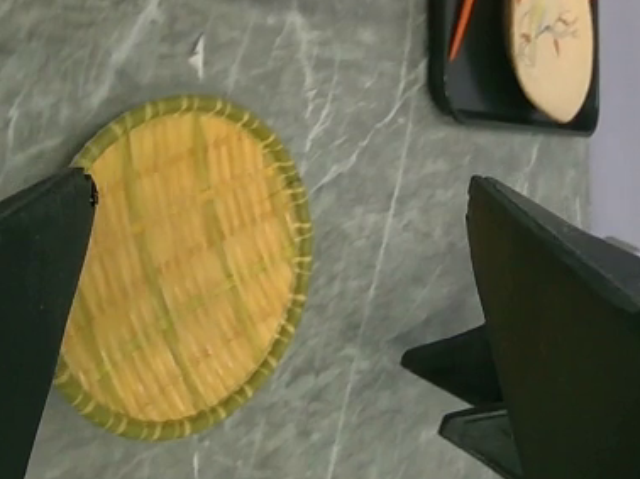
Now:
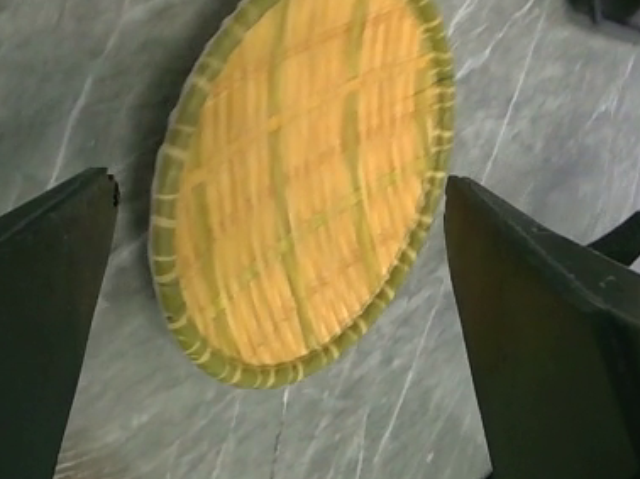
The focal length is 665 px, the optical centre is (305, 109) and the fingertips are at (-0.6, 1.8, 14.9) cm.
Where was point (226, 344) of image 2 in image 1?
[111, 401]
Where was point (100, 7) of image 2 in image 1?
out of view
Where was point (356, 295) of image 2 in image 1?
[241, 365]
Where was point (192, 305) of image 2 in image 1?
[74, 367]
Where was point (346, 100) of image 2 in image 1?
[204, 207]
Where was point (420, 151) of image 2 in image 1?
[285, 242]
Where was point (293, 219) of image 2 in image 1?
[170, 302]
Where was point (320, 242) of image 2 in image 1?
[200, 321]
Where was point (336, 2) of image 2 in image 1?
[174, 135]
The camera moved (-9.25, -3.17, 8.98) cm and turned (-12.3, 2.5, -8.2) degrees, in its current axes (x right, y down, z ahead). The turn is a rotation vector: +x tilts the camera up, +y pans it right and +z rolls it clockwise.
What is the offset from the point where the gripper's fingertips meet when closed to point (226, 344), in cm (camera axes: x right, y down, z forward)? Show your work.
In image 1: (111, 401)
Lens distortion: small
Without the rotation = (111, 401) rotated by (12.3, -2.5, 8.2) degrees = (64, 216)
Disparity in x = 64 − 226 = -162 px
Pixels from centre = 64 − 305 = -241 px
Depth = (focal length × move right − pixels from centre × move ahead) / disparity = (665 × (-9.25) − (-241) × 8.98) / (-162) = (-6151.25 − (-2164.18)) / (-162) = -3987.07 / (-162) = 24.6 cm
Right of the camera = (x − centre x) × depth / focal length = (226 − 305) × 24.6 / 665 = -2.9 cm
Down from the camera = (y − centre y) × depth / focal length = (344 − 109) × 24.6 / 665 = 8.7 cm
From the fingertips = (right, down, depth) − fingertips = (-2.9, 8.7, 24.6) − (-0.6, 1.8, 14.9) = (-2.3, 6.9, 9.7) cm
Would the fingertips close on that exact spot? no
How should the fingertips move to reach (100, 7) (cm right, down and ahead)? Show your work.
In image 1: out of view, so can't triangulate
Depth by eye ≈ 19.8 cm
Right of the camera = (x − centre x) × depth / focal length = (100 − 305) × 19.8 / 665 = -6.1 cm
Down from the camera = (y − centre y) × depth / focal length = (7 − 109) × 19.8 / 665 = -3.0 cm
From the fingertips = (right, down, depth) − fingertips = (-6.1, -3.0, 19.8) − (-0.6, 1.8, 14.9) = (-5.5, -4.8, 4.9) cm
Would the fingertips close on that exact spot? no
